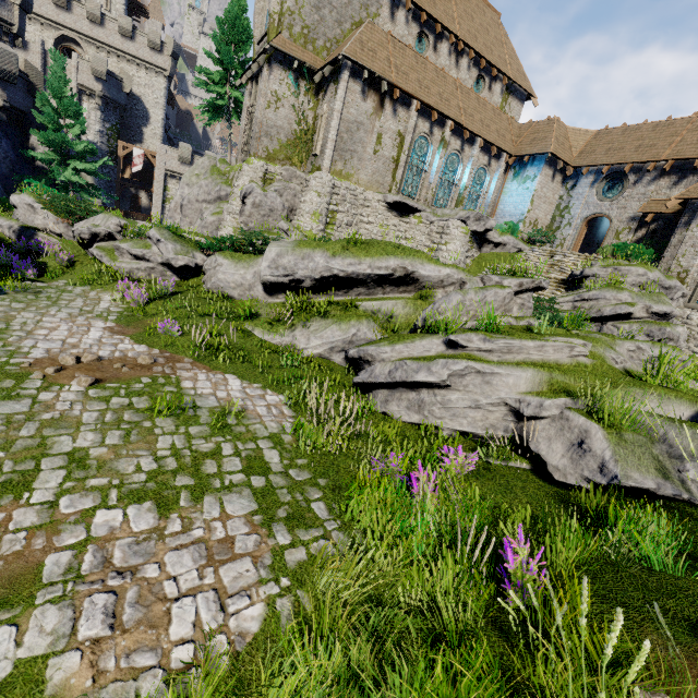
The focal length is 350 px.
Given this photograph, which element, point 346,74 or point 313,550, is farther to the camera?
point 346,74

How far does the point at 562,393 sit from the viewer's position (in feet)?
20.9

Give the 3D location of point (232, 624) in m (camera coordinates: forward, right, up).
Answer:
(3.12, -1.04, -2.46)

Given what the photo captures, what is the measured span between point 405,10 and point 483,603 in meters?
30.5

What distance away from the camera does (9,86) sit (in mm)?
24484

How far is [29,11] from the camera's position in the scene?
88.3 feet

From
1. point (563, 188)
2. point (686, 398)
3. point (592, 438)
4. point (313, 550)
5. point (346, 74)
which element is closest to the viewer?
point (313, 550)

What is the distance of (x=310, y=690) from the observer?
2.62 meters

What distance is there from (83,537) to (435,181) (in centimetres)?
2577

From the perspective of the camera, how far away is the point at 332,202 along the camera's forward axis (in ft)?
67.4

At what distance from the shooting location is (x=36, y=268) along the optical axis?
1318 centimetres

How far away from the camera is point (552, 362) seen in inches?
287

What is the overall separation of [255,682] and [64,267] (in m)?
16.3

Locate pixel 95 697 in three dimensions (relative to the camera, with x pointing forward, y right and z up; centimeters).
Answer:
(250, -182, -250)

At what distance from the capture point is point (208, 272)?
44.7 feet

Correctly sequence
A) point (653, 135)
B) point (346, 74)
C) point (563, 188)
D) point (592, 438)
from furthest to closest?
point (563, 188) → point (653, 135) → point (346, 74) → point (592, 438)

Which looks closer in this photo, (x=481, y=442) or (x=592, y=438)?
(x=592, y=438)

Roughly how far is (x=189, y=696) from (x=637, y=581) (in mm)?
4358

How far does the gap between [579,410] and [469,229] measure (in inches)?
656

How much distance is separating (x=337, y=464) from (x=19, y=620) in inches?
158

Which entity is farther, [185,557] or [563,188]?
[563,188]

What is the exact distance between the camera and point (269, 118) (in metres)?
20.8

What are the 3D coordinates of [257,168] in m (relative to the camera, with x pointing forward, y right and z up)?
(20.64, -5.39, 10.68)
